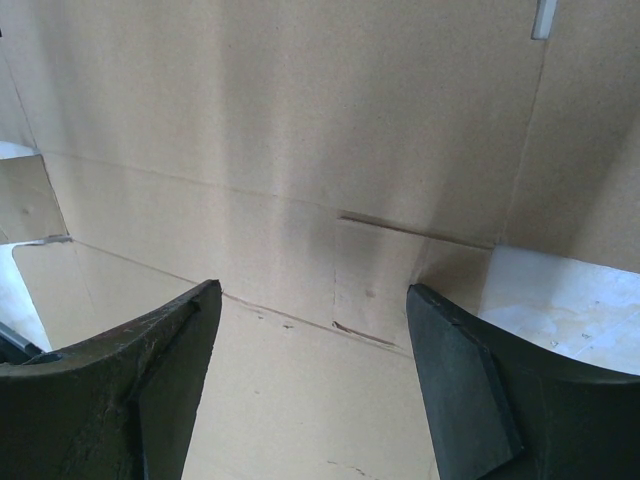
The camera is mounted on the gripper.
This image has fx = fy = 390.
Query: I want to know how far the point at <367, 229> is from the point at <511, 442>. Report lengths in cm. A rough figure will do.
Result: 9 cm.
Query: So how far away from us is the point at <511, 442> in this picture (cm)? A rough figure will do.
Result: 7 cm.
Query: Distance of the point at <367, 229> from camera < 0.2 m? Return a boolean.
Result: True
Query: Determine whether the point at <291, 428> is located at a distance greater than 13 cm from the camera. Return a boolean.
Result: True
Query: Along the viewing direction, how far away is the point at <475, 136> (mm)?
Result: 118 mm.
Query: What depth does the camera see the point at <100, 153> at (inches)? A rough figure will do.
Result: 8 in.
